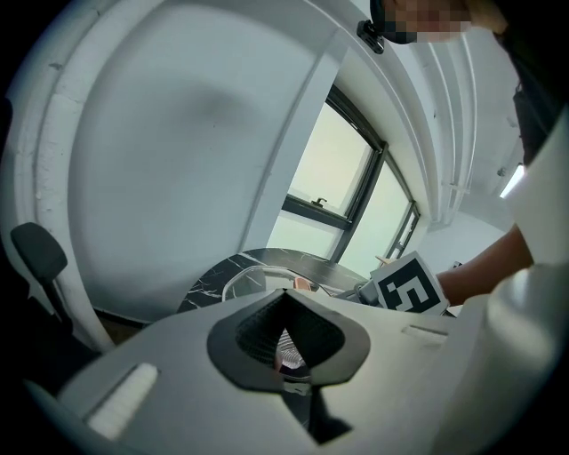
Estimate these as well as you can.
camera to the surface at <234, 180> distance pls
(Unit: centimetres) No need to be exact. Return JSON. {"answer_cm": 41}
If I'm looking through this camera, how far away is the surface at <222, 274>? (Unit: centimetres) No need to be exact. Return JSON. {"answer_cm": 30}
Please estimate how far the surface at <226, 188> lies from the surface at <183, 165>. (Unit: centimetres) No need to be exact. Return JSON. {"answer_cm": 15}
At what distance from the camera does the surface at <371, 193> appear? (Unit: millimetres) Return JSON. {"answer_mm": 1100}
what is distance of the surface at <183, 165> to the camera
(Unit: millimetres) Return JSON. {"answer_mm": 325}
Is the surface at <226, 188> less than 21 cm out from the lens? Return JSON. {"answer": false}
